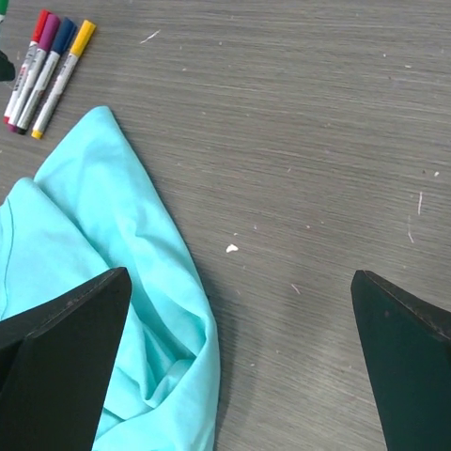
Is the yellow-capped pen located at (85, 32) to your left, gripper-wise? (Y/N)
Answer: Y
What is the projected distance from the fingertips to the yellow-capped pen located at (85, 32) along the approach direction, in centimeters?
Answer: about 35.9 cm
